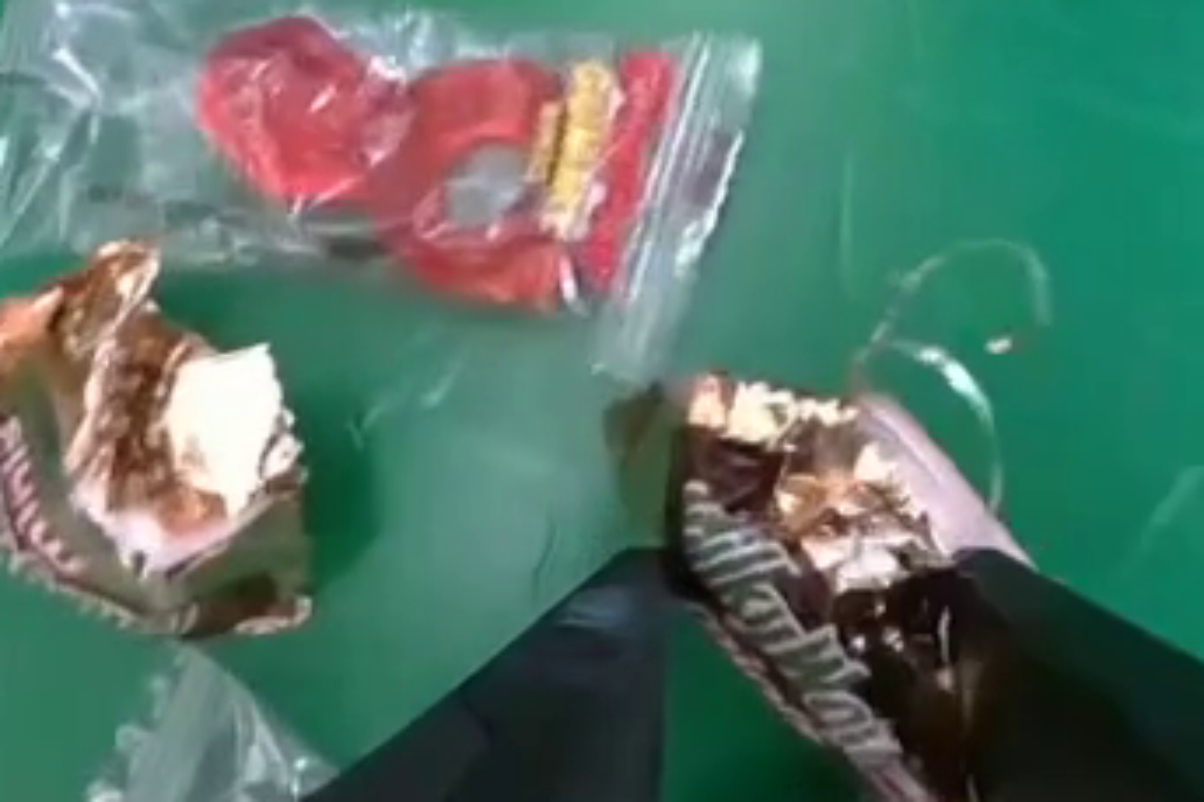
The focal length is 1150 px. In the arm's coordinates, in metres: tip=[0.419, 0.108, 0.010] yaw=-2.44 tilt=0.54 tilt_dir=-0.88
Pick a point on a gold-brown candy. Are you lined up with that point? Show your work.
Gold-brown candy: pixel (803, 572)
Where the gripper would land: (837, 616)
Error right in the picture ≈ -0.005 m
Error up in the picture ≈ 0.004 m
Picture right, in the arm's axes = (cos(yaw), sin(yaw)) = (cos(-2.44), sin(-2.44)) = (-0.764, -0.645)
Picture up, in the arm's axes = (-sin(yaw), cos(yaw)) = (0.645, -0.764)
Move = error right × picture right + error up × picture up = -0.005 × (-0.764, -0.645) + 0.004 × (0.645, -0.764) = (0.006, 0.000) m
Target = tip + move = (0.419, 0.108) + (0.006, 0.000) = (0.425, 0.108) m
Distance to move = √(0.006² + 0.000²) = 0.006 m
Lined up (within 0.02 m)? 0.006 < 0.02, so yes
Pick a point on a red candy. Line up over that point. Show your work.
Red candy: pixel (411, 127)
Where the gripper would land: (837, 616)
Error right in the picture ≈ -0.043 m
Error up in the picture ≈ 0.050 m
Picture right, in the arm's axes = (cos(yaw), sin(yaw)) = (cos(-2.44), sin(-2.44)) = (-0.764, -0.645)
Picture up, in the arm's axes = (-sin(yaw), cos(yaw)) = (0.645, -0.764)
Move = error right × picture right + error up × picture up = -0.043 × (-0.764, -0.645) + 0.050 × (0.645, -0.764) = (0.065, -0.010) m
Target = tip + move = (0.419, 0.108) + (0.065, -0.010) = (0.484, 0.098) m
Distance to move = √(0.065² + (-0.010)²) = 0.066 m
Lined up before moving (within 0.02 m)? 0.066 ≥ 0.02, so no
